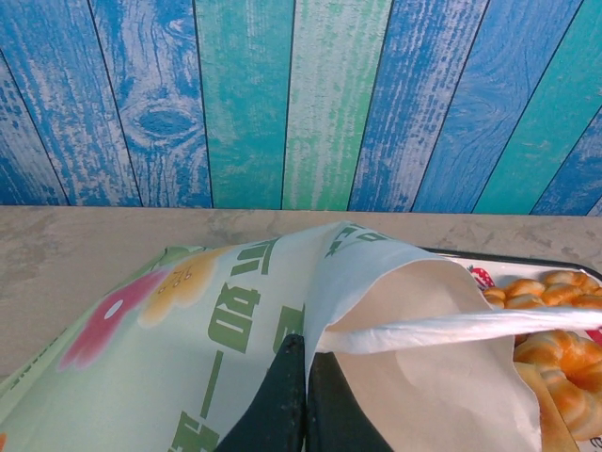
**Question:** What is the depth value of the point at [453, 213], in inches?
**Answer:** About 21.5 inches from the camera.

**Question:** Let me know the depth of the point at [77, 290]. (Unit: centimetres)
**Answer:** The depth is 38.3 centimetres.

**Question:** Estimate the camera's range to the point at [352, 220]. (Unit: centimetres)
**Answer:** Its depth is about 49.7 centimetres.

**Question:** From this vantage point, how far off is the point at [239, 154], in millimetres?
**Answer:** Approximately 458 millimetres.

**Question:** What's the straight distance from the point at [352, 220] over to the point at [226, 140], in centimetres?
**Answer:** Just about 19.3 centimetres.

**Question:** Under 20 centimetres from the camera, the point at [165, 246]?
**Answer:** nope

